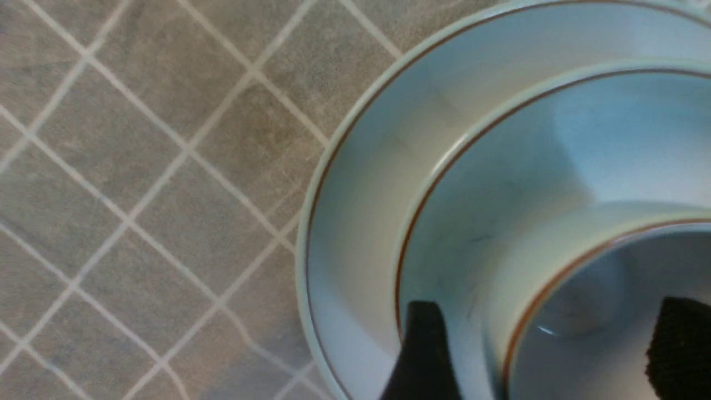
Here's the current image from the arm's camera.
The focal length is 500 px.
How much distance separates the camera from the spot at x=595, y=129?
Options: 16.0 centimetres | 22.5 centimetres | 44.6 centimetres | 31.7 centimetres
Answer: 16.0 centimetres
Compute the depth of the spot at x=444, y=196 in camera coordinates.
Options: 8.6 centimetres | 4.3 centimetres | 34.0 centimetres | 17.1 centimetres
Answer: 17.1 centimetres
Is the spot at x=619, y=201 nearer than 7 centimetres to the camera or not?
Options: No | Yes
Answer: No
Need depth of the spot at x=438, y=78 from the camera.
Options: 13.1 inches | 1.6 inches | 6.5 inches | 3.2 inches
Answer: 6.5 inches
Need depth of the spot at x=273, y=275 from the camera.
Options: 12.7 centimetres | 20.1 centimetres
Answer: 20.1 centimetres
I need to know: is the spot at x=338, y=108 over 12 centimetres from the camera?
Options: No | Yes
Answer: Yes
